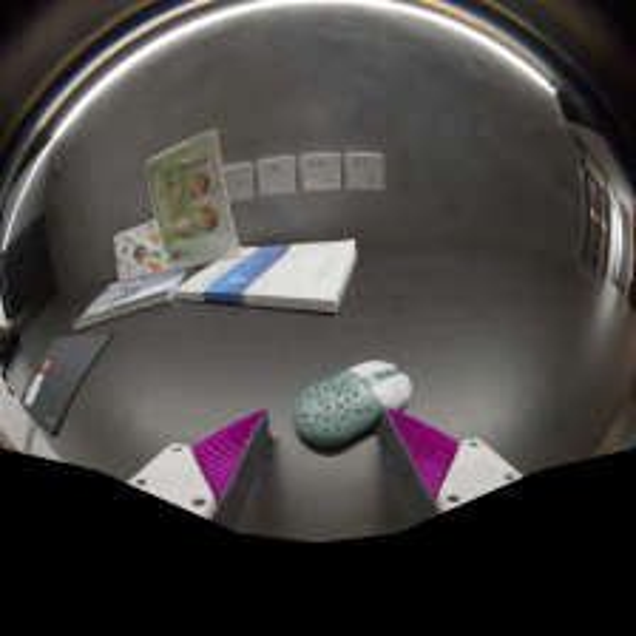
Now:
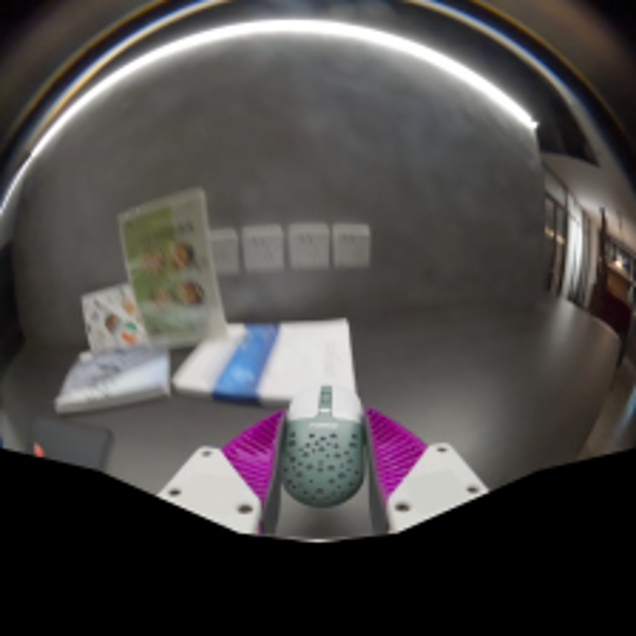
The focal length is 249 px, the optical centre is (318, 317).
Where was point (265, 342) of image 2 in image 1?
[270, 257]
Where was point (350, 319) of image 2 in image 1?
[367, 246]
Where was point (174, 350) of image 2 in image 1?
[190, 269]
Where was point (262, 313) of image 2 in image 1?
[277, 237]
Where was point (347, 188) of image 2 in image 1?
[356, 119]
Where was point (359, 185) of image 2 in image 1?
[368, 116]
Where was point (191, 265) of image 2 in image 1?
[207, 192]
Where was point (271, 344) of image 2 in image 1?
[275, 258]
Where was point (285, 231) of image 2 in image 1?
[296, 158]
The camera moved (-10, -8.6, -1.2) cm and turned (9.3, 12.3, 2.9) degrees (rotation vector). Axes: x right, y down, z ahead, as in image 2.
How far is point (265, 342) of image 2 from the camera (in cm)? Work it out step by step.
Same point in image 1: (270, 257)
Lens distortion: small
Corrected for the turn = (270, 257) rotated by (-9.3, -12.3, -2.9) degrees = (211, 300)
Disparity in x = 211 - 265 = -54 px
Pixels from centre = 211 - 318 = -107 px
Depth = (focal length · move right - pixels from centre · move ahead) / disparity = (249 · (-10) - (-107) · (-1.2)) / (-54) = (-2490 - 128.4) / (-54) = -2618.4 / (-54) = 48.5 cm
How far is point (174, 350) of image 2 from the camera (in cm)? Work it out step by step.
Same point in image 1: (190, 269)
Lens distortion: too large to triangulate
Depth ≈ 48.3 cm
